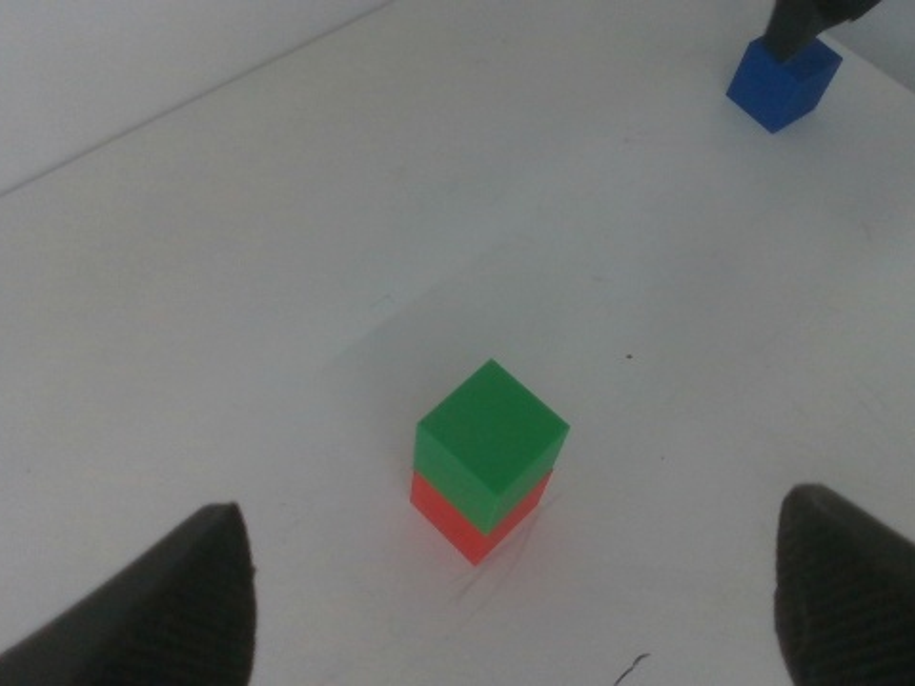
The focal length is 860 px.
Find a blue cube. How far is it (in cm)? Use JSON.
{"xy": [778, 88], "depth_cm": 64.0}
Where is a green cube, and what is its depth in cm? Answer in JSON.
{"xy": [488, 437], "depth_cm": 37.3}
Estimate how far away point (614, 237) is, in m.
0.597
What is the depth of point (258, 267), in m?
0.564
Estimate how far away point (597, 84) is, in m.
0.683
